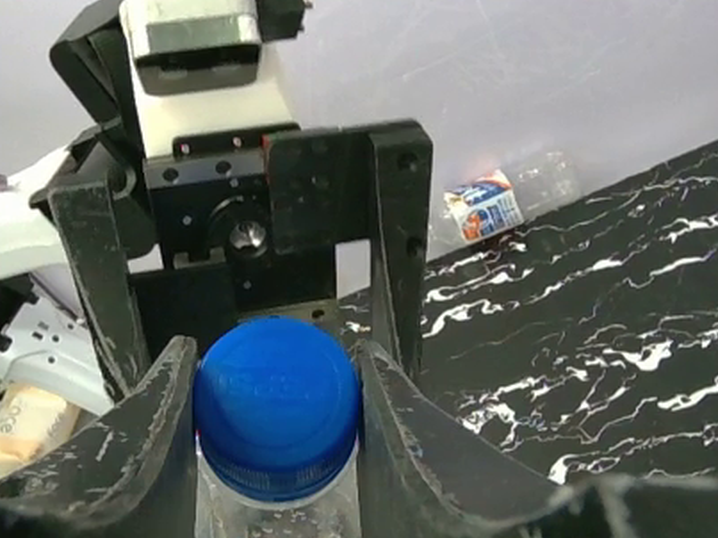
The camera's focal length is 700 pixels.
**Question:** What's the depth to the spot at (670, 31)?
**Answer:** 76.1 centimetres

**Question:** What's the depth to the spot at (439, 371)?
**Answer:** 74.3 centimetres

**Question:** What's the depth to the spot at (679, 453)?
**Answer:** 58.8 centimetres

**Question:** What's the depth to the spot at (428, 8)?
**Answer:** 71.2 centimetres

